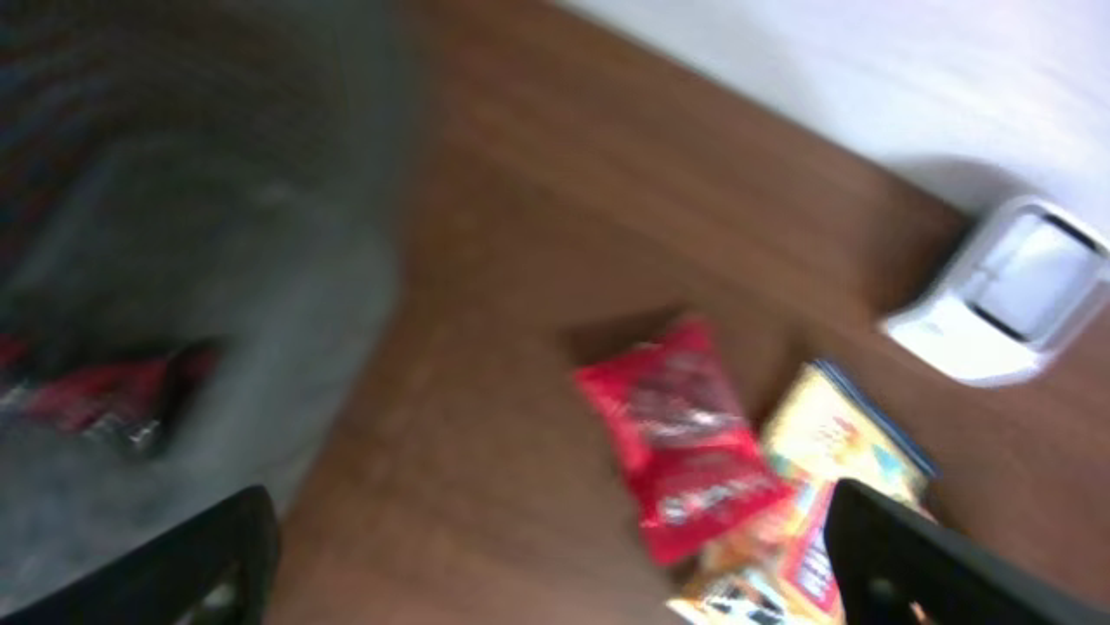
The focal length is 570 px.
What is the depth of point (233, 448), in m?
0.376
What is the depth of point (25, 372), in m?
0.356
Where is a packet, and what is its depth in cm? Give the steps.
Position in the image: (703, 483)
Edge pixels: (637, 347), (724, 532)
Size in pixels = sqrt((724 - 637)^2 + (532 - 347)^2) = 204 px
Real size: about 14.4 cm
Distance from the camera = focal length * real size / size in pixels = 570 * 14.4 / 204 = 40.2 cm
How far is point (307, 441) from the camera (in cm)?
38.1
